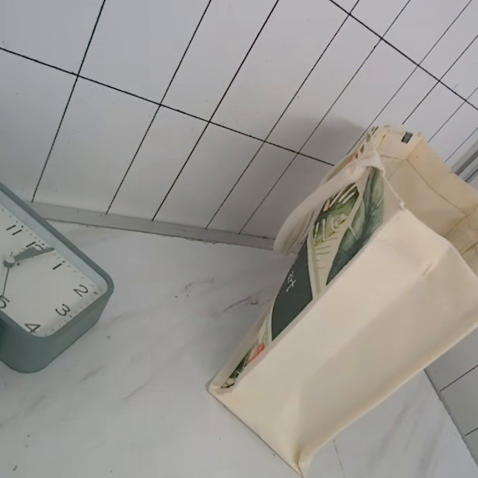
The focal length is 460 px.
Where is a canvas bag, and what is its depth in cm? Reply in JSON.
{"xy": [400, 274], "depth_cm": 38.2}
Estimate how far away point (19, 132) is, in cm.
42.7
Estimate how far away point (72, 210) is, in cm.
49.9
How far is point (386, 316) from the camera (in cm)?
40.0
